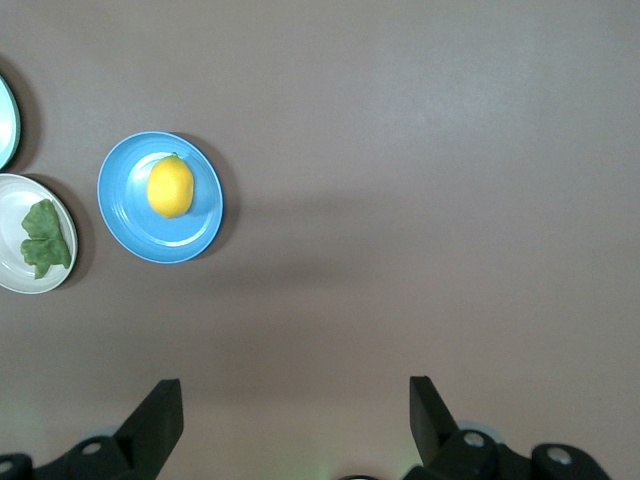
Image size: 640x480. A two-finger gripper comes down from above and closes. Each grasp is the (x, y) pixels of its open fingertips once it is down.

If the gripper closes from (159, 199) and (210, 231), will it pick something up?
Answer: No

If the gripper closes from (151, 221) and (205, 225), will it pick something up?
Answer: No

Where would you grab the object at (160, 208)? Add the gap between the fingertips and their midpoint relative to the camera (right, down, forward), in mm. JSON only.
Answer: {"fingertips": [[149, 165], [201, 198]], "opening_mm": 89, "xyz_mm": [-211, -86, 553]}

